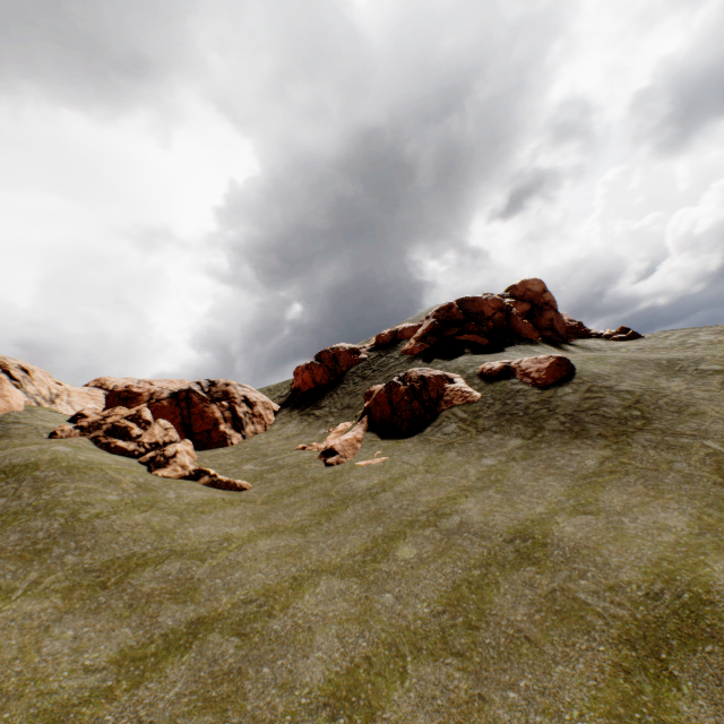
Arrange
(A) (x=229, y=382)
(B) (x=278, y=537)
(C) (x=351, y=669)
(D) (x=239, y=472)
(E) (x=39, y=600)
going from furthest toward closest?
(A) (x=229, y=382), (D) (x=239, y=472), (B) (x=278, y=537), (E) (x=39, y=600), (C) (x=351, y=669)

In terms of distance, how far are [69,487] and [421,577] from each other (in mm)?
12759

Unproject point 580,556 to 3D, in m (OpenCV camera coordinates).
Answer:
(5.15, 4.56, 8.52)

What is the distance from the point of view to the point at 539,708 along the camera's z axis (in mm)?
5781

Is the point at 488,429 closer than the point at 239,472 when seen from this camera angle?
Yes

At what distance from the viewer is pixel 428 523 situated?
11.4 m

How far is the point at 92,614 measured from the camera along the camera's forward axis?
8320 mm

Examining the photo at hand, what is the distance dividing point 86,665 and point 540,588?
943 cm

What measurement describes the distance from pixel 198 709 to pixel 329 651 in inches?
94.3

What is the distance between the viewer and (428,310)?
1480 inches

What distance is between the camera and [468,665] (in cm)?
664

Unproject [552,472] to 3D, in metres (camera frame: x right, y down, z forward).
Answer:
(7.05, 4.08, 13.38)

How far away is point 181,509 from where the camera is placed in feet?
44.1

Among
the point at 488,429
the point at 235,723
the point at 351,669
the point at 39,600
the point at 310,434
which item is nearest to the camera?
the point at 235,723

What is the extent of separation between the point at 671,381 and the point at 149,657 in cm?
2219

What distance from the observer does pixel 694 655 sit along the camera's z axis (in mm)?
6020

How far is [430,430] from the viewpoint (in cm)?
1970

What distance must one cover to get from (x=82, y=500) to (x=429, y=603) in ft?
39.4

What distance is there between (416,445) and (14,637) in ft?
49.0

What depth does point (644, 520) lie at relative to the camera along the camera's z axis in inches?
381

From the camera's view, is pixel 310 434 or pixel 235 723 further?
pixel 310 434

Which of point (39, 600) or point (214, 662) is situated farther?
point (39, 600)

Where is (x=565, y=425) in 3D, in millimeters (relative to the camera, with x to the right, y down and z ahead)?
(8901, 2802, 15867)
